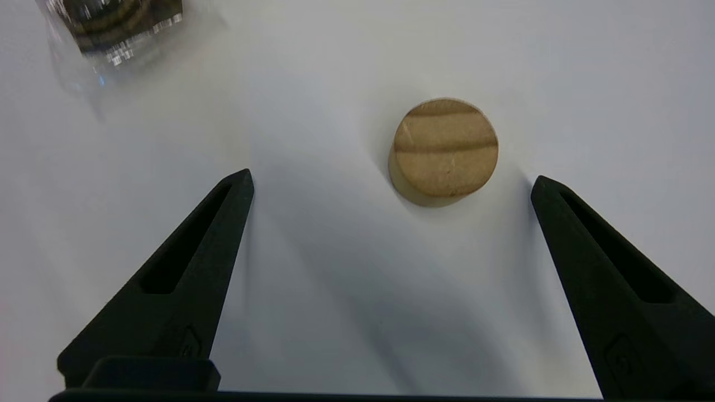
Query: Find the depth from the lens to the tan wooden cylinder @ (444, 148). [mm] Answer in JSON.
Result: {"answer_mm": 113}
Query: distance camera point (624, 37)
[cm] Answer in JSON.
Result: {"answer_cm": 16.1}
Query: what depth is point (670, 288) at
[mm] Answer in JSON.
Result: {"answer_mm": 79}
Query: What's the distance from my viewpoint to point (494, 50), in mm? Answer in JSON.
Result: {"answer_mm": 154}
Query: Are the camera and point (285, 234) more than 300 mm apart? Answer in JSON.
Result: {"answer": false}
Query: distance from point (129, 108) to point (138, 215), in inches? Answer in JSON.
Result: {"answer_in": 1.7}
